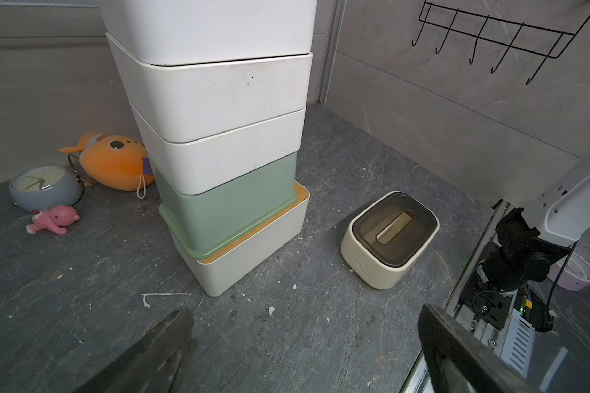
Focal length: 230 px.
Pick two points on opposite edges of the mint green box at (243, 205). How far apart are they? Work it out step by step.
Physical size ≈ 20.2 cm
Endpoints: (160, 214), (294, 201)
Size in the image = sqrt((294 - 160)^2 + (214 - 201)^2) = 135 px
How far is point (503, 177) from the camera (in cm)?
66.2
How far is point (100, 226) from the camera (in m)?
0.421
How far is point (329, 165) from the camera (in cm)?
66.7
